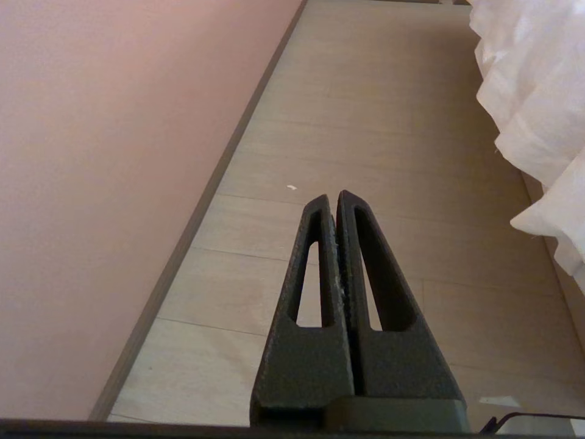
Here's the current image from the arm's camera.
<question>Give me the direct distance from pixel (x=564, y=161) to the floor at (x=365, y=122). Use cm.</question>
<answer>82.7</answer>
<question>Okay, pixel (x=496, y=82) versus the floor at (x=365, y=122): which one's closer to the camera?</question>
<answer>pixel (x=496, y=82)</answer>
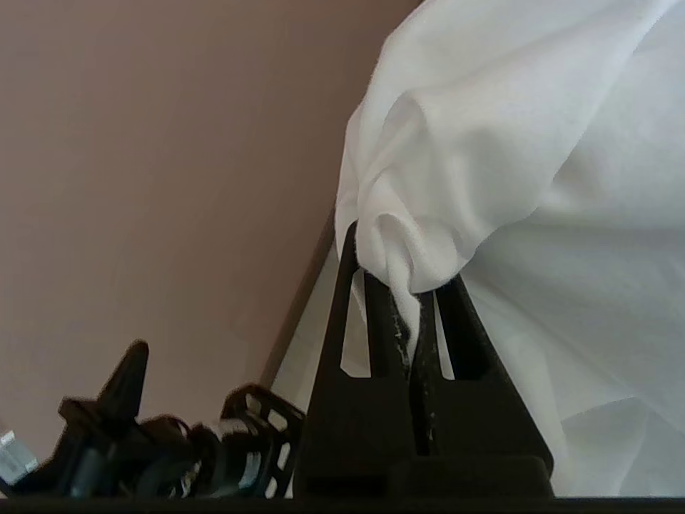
<question>Give me the direct distance from pixel (x=48, y=124) to pixel (x=102, y=57). Use cm.</question>
<answer>12.5</answer>
<question>Okay, pixel (x=148, y=106) versus pixel (x=295, y=147): which one's closer to the camera?</question>
<answer>pixel (x=148, y=106)</answer>
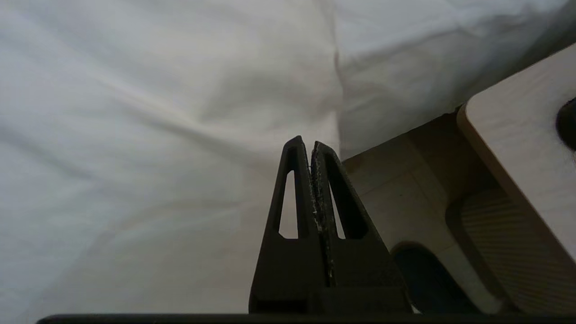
<question>Give me the direct distance from pixel (x=94, y=24) to the light wooden panel at (x=522, y=149). Use cm.</question>
<answer>31.1</answer>
<question>Okay, the light wooden panel at (x=522, y=149) versus pixel (x=249, y=155): which one's closer to the camera?</question>
<answer>pixel (x=249, y=155)</answer>
